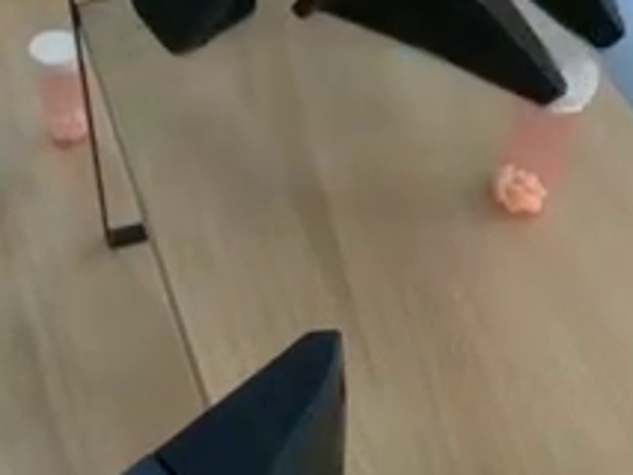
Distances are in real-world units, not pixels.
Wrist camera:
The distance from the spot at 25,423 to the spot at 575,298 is 251 millimetres.
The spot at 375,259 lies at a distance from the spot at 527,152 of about 63 millimetres.
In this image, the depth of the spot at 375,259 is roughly 320 millimetres.
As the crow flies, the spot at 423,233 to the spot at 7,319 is 233 millimetres.
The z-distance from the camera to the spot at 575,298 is 315 millimetres.
